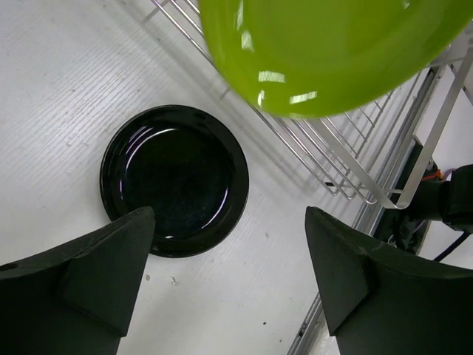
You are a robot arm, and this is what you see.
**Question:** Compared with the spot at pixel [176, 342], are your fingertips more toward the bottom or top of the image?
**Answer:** top

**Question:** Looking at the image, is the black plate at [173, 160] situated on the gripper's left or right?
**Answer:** left

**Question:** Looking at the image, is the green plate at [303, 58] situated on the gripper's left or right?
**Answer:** right

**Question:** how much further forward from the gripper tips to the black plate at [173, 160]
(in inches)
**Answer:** 4.6

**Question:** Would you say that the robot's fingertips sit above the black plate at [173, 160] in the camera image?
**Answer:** no

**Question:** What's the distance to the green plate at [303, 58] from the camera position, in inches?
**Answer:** 6.4

